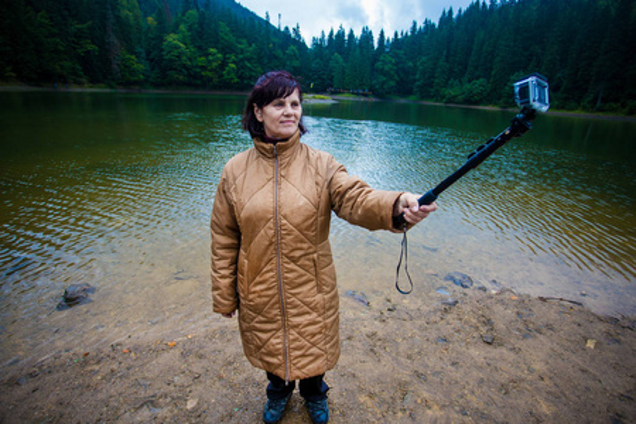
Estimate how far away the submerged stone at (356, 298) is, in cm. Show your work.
Edges: (346, 291), (370, 304)
Real span: about 42.6 cm
Span in pixels = sqrt((370 - 346)^2 + (304 - 291)^2) = 27 px
Focal length: about 310 px
Depth = focal length * real span / span in pixels = 310 * 42.6 / 27 = 489.1 cm
